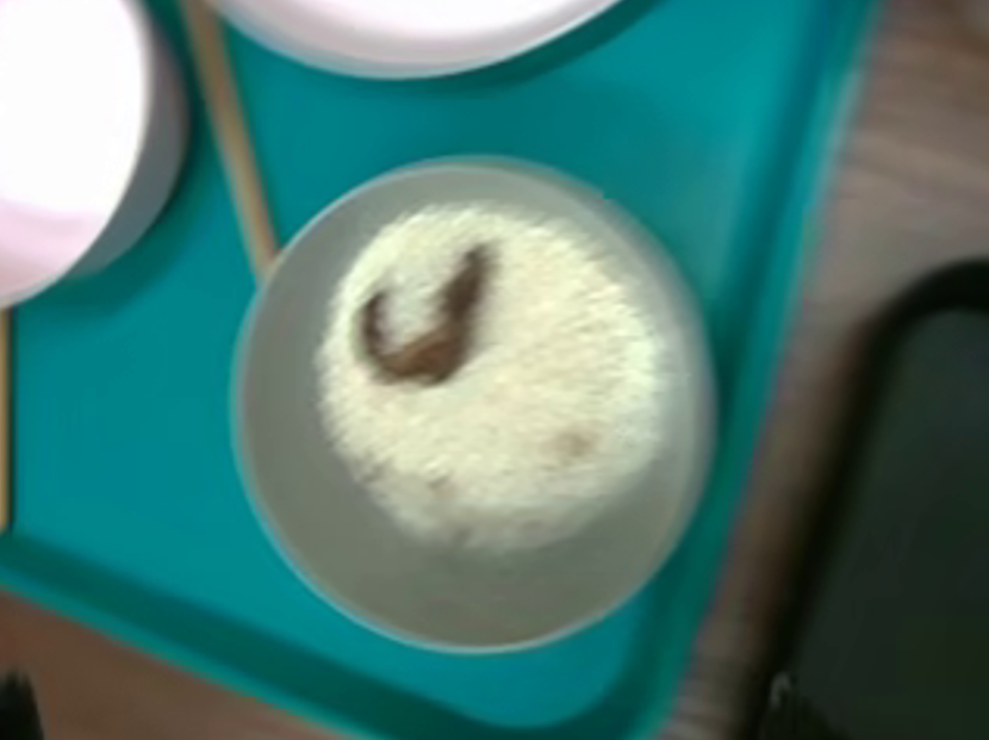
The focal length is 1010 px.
Does the grey-green bowl at x=455, y=598 stretch wider than 8 cm?
Answer: Yep.
